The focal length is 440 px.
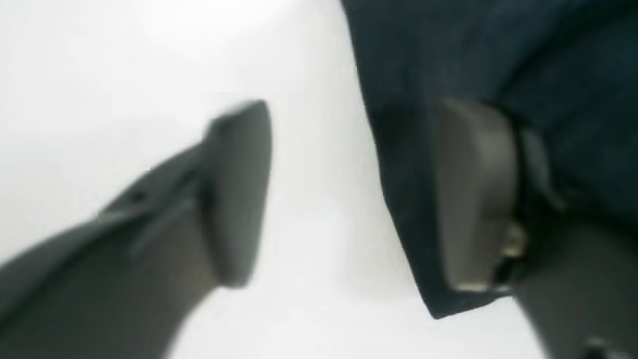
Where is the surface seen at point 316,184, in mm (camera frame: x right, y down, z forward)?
(-1, 2, 159)

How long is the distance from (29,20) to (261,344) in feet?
0.494

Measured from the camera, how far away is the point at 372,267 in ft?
0.539

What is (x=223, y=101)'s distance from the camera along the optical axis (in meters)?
0.159

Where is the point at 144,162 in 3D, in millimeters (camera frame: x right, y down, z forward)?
(-66, -7, 176)

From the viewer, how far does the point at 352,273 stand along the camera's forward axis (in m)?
0.167

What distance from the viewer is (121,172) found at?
0.180m

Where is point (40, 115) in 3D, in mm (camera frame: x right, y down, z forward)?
(-106, -25, 180)

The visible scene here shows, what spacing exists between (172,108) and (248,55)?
0.036 metres

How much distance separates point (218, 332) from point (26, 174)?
10.0 centimetres

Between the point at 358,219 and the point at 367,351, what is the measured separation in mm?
56

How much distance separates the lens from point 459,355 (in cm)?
16.6

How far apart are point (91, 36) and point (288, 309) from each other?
12.5 cm

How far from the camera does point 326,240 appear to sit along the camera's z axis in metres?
0.165

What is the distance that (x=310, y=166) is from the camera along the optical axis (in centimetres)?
15.8

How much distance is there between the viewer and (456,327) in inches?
6.45

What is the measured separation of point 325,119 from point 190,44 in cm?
5.4

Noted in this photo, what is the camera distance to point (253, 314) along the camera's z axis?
0.184 m
